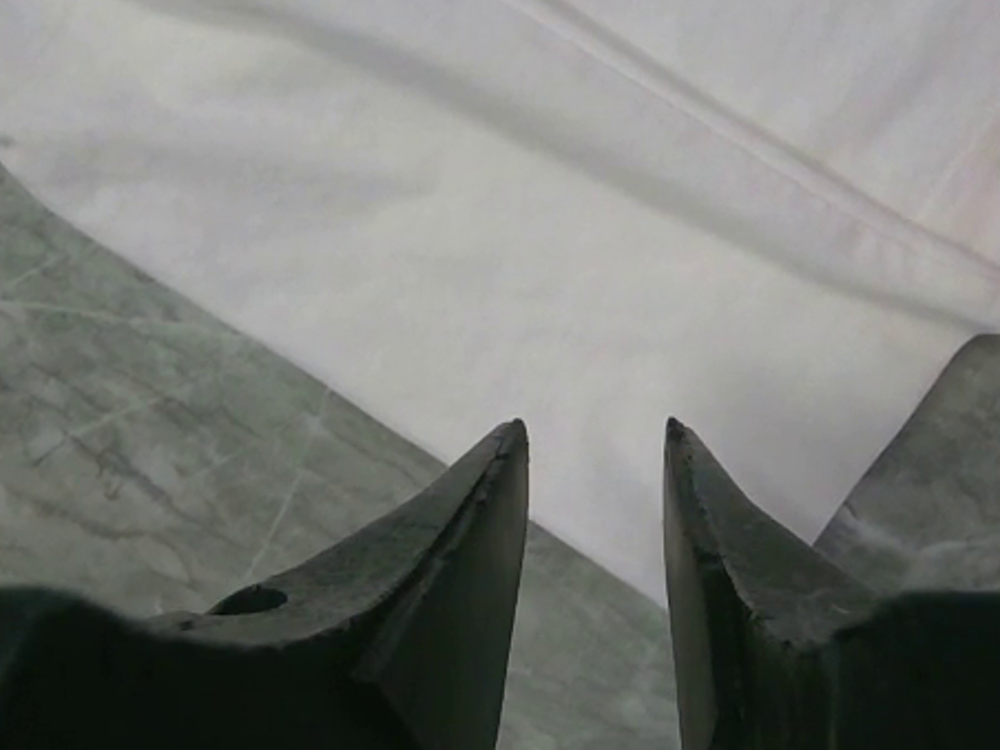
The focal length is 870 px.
Check the distance from my fingertips to the white cloth near (589, 127).
roughly 91 mm

